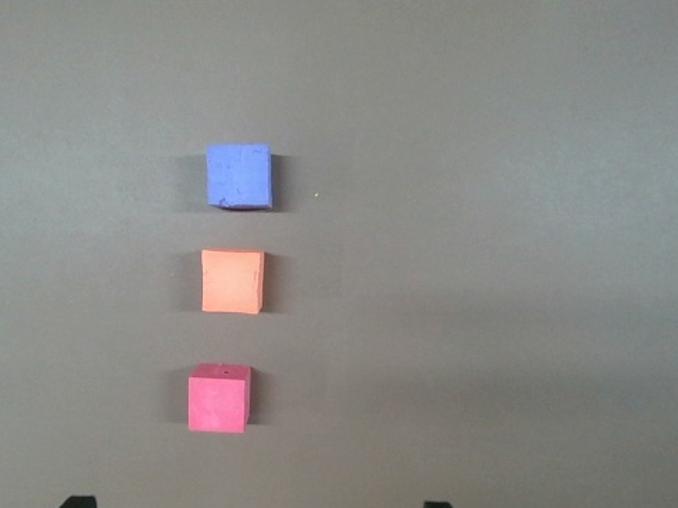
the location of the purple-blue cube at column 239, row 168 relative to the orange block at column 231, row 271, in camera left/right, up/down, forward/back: 0.9 cm right, 10.1 cm up and 1.9 cm back
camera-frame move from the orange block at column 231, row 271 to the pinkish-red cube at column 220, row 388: 1.4 cm left, 12.1 cm down and 1.7 cm forward
